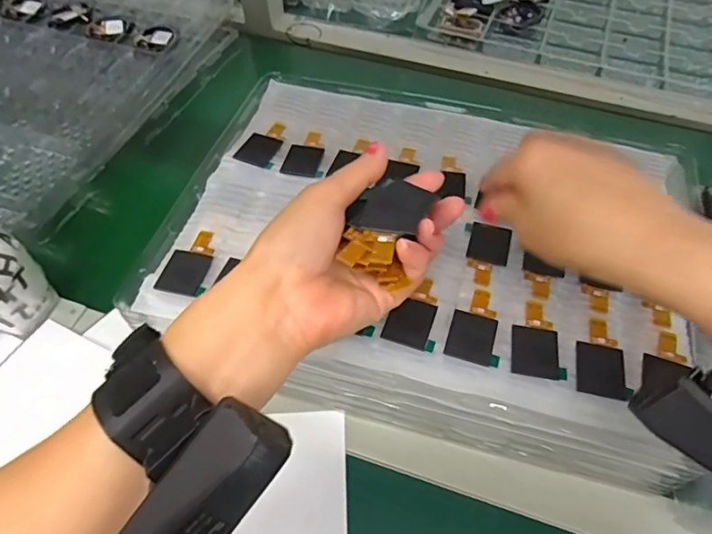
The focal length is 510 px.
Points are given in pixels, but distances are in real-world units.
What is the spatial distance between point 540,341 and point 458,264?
7.4 cm

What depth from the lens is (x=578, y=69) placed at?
588mm

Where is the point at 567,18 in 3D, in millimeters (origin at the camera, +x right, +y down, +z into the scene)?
(273, -320, 647)

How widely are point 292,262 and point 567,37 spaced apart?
56.1cm

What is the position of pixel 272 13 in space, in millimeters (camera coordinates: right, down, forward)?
(-102, -311, 637)

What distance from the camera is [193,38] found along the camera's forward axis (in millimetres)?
588

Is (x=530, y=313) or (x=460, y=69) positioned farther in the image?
(x=460, y=69)

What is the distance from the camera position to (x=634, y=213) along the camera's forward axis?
8.19 inches

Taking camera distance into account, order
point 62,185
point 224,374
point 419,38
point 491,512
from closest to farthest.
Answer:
point 224,374 → point 62,185 → point 419,38 → point 491,512

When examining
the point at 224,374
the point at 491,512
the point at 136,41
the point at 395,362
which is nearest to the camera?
the point at 224,374

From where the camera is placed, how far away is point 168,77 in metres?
0.555

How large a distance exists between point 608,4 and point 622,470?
60.9 cm

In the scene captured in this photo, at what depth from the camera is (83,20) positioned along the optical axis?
0.601 meters

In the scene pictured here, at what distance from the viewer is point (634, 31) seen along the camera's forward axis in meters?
0.630

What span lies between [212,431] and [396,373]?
0.139 m

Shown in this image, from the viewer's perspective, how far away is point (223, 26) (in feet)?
2.073

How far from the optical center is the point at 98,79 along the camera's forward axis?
55.1 centimetres

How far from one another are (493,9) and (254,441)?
64.1cm

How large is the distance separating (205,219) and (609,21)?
57.5 cm

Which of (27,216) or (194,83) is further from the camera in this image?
(194,83)

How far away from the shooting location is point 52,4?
621mm

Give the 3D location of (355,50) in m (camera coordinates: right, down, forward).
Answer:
(0.000, -0.266, 0.633)

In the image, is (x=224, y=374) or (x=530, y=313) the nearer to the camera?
(x=224, y=374)
